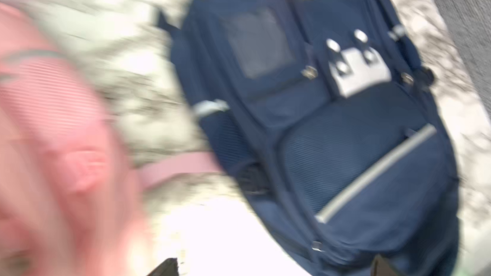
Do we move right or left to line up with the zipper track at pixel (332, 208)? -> right
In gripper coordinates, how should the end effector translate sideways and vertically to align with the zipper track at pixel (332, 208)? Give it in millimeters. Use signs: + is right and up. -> +71, -65
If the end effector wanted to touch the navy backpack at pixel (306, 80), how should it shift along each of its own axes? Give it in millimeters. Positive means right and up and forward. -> +50, +49, +208
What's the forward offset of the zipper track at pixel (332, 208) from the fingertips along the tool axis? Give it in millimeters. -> 110
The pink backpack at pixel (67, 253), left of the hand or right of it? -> left
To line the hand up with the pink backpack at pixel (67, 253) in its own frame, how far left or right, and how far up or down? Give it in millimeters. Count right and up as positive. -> -165, -55
